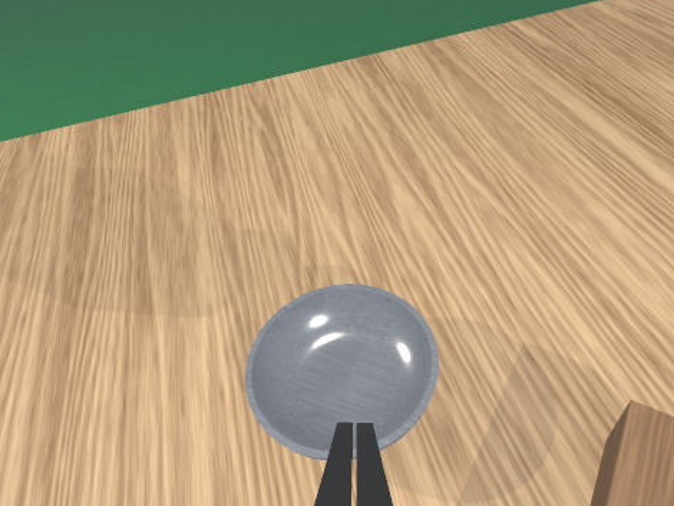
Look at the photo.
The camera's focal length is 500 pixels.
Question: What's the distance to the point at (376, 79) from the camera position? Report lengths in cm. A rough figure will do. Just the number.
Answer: 45

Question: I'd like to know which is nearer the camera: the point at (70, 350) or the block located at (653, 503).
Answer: block located at (653, 503)

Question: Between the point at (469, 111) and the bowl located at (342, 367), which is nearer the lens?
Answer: bowl located at (342, 367)

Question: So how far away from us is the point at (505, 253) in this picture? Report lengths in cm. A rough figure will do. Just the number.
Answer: 29

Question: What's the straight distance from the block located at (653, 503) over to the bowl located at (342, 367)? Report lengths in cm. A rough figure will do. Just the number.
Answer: 14

